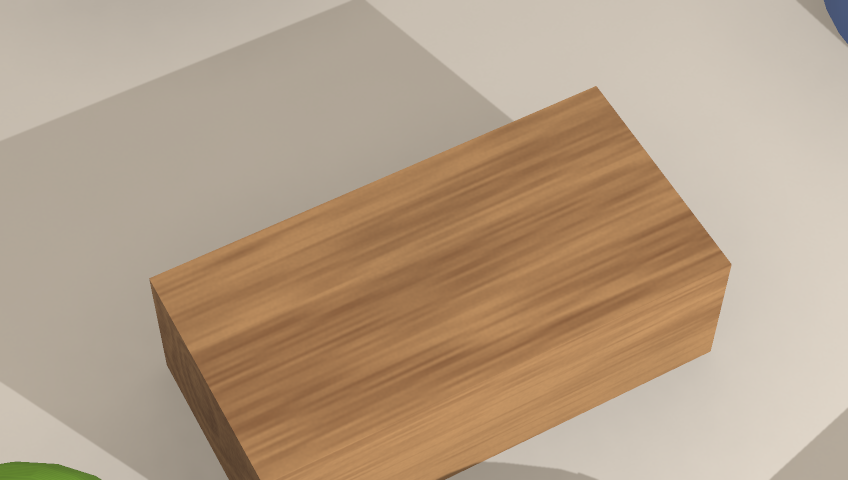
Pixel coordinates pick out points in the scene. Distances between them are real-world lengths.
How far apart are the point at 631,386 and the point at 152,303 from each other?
0.104 m

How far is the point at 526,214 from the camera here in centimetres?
39.3

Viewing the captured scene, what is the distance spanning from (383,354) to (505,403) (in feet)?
0.090

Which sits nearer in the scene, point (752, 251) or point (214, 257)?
point (214, 257)

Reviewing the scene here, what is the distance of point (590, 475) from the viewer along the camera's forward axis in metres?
0.397

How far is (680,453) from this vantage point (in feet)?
1.311

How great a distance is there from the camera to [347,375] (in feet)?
1.218

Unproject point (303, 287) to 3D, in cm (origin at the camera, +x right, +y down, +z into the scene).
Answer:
(-2.4, 0.9, 38.3)

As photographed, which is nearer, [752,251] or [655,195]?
[655,195]

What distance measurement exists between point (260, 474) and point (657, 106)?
0.145 meters

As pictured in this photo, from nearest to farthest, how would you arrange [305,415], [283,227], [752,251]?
1. [305,415]
2. [283,227]
3. [752,251]

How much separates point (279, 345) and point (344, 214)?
0.033 metres

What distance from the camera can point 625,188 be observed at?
0.397 m

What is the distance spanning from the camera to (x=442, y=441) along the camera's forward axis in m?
0.382

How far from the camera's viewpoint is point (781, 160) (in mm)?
442

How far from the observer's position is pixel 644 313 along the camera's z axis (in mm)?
383

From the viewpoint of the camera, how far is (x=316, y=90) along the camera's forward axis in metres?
0.454

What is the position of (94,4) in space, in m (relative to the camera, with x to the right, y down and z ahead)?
(-0.079, -0.057, 0.468)

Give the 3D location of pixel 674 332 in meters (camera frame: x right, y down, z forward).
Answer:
(0.051, 0.019, 0.397)

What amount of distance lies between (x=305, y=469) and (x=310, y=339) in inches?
1.08

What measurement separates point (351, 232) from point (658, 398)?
0.074m

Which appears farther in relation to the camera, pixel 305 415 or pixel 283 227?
pixel 283 227

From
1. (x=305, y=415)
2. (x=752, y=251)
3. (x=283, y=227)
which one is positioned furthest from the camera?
(x=752, y=251)
